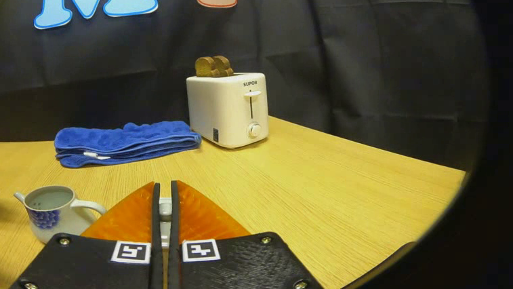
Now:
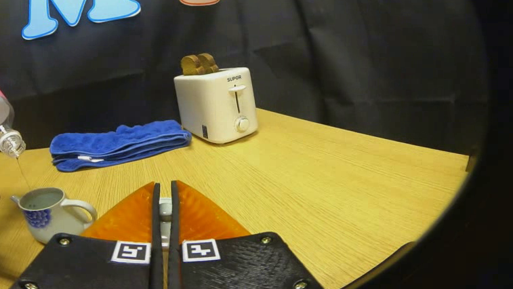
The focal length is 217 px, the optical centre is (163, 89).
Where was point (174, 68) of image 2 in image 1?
[187, 68]
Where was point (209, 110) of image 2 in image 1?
[222, 114]
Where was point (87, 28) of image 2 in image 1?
[101, 22]
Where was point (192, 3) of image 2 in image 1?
[209, 4]
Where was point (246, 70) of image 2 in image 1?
[262, 76]
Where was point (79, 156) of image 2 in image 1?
[85, 152]
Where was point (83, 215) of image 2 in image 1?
[92, 216]
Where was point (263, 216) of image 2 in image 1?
[276, 223]
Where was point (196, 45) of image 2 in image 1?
[210, 46]
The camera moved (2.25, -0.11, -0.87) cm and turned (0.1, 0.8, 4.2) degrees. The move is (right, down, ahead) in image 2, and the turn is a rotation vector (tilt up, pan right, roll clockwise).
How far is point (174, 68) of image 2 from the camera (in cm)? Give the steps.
In image 1: (187, 68)
Lens distortion: small
Without the rotation = (187, 68) rotated by (-0.1, -0.8, -4.2) degrees = (182, 67)
Shift in x = 182 - 174 = 8 px, too small to triangulate
Depth by eye ≈ 64.9 cm
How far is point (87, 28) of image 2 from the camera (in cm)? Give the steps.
In image 1: (101, 22)
Lens distortion: too large to triangulate
Depth by eye ≈ 58.3 cm
